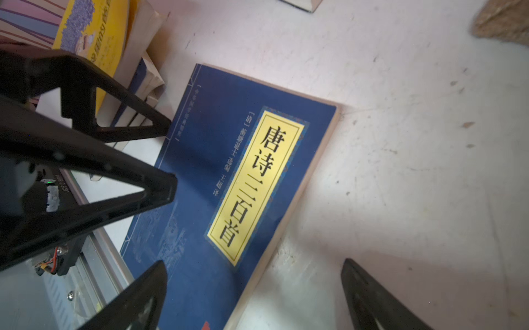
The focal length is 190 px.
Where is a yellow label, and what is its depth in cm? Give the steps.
Pixel: (278, 132)
Edge pixels: (222, 251), (284, 118)
Size in pixels = sqrt((284 - 222)^2 + (251 - 118)^2) = 147 px
Physical size: about 10.1 cm
Distance from the camera = focal length * physical size / size in pixels = 190 * 10.1 / 147 = 13.1 cm
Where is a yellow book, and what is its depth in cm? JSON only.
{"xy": [92, 28], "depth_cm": 21.0}
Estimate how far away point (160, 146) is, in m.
0.187
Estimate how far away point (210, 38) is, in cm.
17.1
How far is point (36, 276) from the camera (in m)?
0.270
